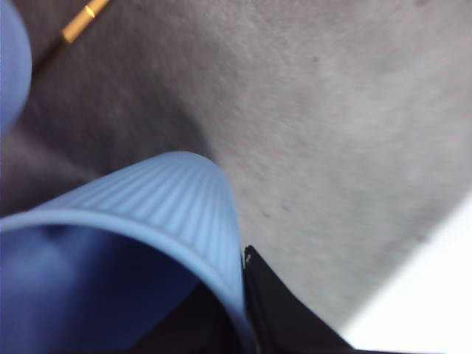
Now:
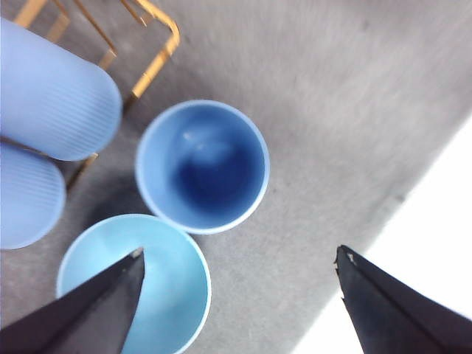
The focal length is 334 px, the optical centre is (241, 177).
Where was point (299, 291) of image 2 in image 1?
hidden
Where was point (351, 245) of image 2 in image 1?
[355, 292]
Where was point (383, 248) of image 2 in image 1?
[392, 298]
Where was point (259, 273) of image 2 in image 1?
hidden
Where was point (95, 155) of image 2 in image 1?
out of view
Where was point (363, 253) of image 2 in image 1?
[368, 303]
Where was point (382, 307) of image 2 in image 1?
on the gripper
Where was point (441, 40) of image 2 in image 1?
out of view
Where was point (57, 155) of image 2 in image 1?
out of view
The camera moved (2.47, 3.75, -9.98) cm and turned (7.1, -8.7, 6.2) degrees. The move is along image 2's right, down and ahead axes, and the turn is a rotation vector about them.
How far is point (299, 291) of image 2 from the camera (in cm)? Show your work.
In image 1: hidden, so can't triangulate
Estimated depth ≈ 31.9 cm
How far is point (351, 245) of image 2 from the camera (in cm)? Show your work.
In image 1: (355, 292)
Lens distortion: small
With the camera's turn undone = (355, 292) rotated by (-7.1, 8.7, -6.2) degrees = (439, 333)
Shift in x = 439 − 351 = 88 px
Pixels from centre = 439 − 241 = 198 px
Depth = (focal length × move right − pixels from centre × move ahead) / shift = (334 × 2.47 − 198 × (-9.98)) / 88 = (824.98 − (-1976.04)) / 88 = 2801.02 / 88 = 31.8 cm
